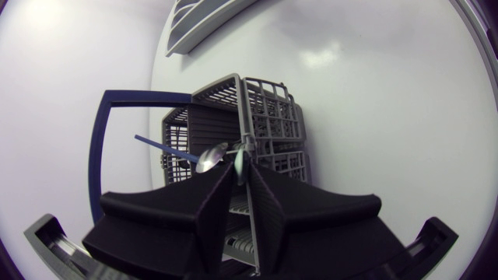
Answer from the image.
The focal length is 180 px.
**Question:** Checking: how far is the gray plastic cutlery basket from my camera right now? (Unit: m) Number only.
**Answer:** 0.138

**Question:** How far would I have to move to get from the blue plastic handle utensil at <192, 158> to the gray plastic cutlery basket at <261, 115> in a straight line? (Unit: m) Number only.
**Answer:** 0.077

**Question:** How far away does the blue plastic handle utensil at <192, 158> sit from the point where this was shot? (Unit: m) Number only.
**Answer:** 0.161

